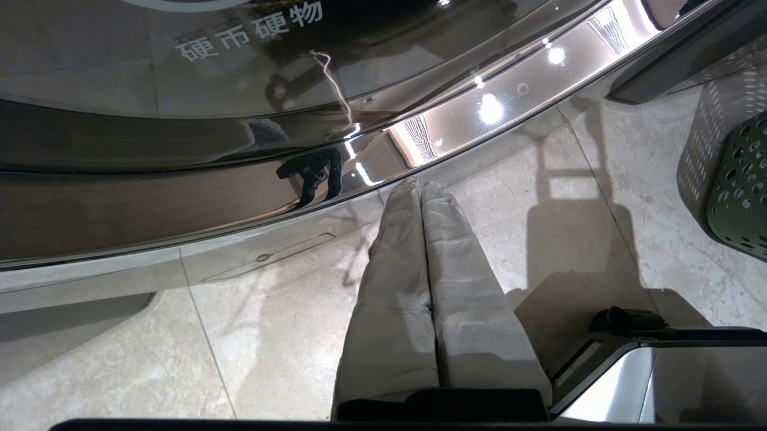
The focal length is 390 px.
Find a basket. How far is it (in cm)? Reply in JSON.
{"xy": [739, 186], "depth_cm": 56.9}
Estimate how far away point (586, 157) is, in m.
0.649
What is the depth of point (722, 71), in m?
0.644
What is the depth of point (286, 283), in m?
0.622
